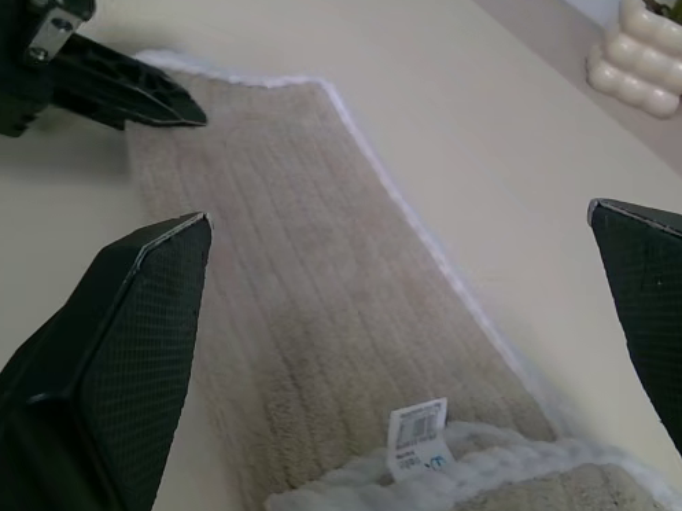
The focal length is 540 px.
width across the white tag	2 cm
